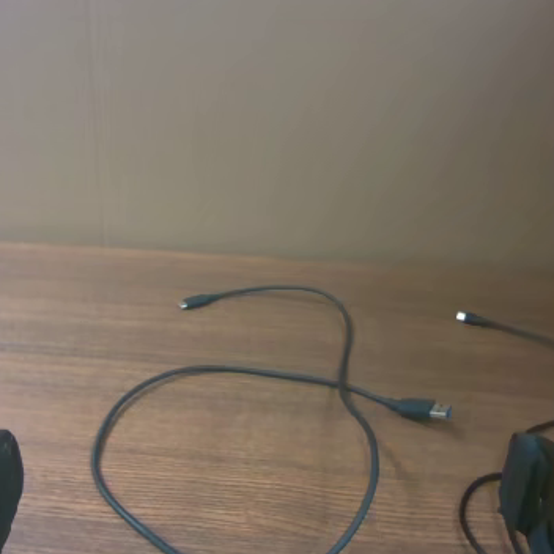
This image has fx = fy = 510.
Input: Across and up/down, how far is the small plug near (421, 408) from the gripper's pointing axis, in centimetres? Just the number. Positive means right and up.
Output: (11.0, -17.7)
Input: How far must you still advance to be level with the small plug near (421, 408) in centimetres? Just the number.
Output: 23.0
